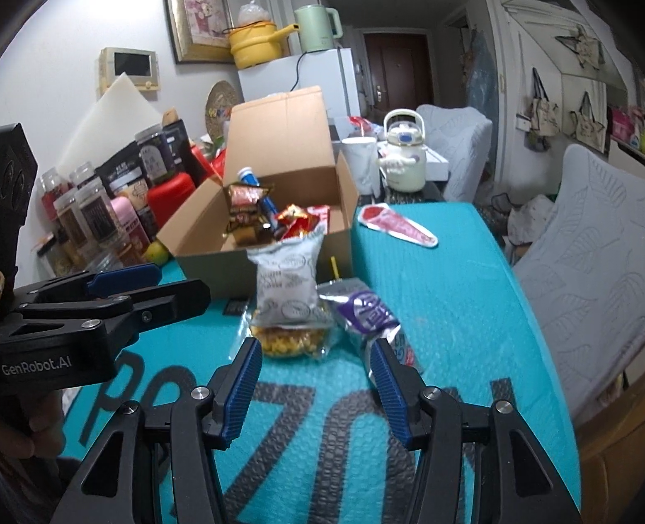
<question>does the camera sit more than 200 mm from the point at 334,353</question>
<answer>yes</answer>
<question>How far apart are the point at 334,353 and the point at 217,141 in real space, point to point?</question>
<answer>They're about 731 mm apart.</answer>
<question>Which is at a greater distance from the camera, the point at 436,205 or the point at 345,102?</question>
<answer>That's the point at 345,102.</answer>
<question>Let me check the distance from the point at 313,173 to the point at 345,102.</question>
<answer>It comes to 709 mm.</answer>
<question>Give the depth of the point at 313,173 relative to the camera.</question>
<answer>It's 472 mm away.</answer>
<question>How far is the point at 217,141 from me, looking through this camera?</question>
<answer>I'd estimate 693 mm.</answer>
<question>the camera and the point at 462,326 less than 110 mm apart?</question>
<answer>no</answer>
